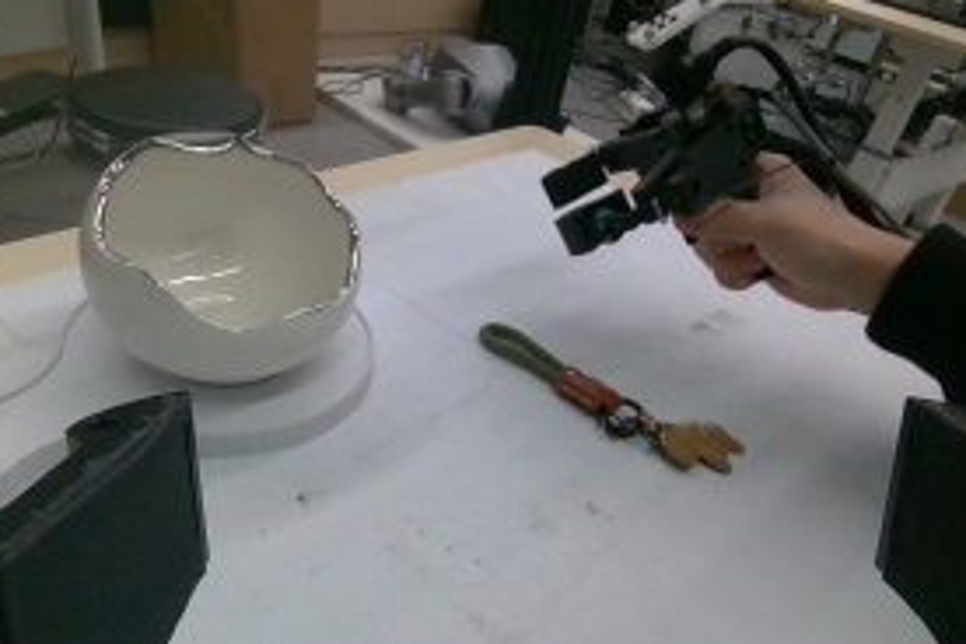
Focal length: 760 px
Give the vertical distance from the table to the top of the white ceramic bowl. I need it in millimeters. 107mm
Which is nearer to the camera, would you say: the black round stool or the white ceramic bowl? The white ceramic bowl
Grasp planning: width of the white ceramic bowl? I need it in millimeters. 129mm
